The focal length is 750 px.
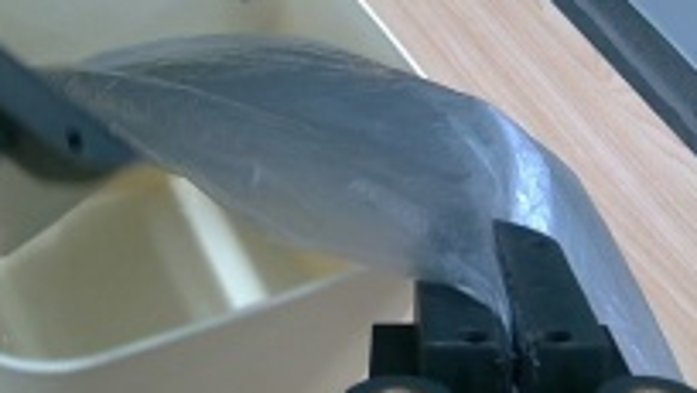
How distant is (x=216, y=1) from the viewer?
30.5 centimetres

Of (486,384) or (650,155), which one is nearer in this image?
(486,384)

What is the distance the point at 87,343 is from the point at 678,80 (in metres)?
1.578

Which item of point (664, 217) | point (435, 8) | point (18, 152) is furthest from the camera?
point (435, 8)

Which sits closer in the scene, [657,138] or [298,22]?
[298,22]

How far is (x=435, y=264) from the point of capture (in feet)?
0.341

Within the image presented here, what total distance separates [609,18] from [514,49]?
1.325 metres

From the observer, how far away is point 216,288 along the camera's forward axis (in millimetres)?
349

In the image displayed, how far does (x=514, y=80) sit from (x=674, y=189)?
5.16 inches

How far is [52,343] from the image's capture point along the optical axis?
0.315 meters

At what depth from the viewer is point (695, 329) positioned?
0.402 metres

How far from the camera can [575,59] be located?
54.5 cm

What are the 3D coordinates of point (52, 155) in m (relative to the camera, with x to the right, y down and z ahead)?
(-0.047, -0.006, 0.124)

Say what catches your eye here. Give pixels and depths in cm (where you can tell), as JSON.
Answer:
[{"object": "bin", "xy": [138, 391], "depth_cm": 18.5}, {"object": "bag", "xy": [292, 141]}]

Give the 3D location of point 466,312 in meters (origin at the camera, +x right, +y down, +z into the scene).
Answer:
(0.014, 0.014, 0.089)

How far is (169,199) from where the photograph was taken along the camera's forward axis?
0.375 meters

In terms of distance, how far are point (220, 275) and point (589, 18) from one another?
1.561 meters

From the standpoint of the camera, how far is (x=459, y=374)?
80 millimetres
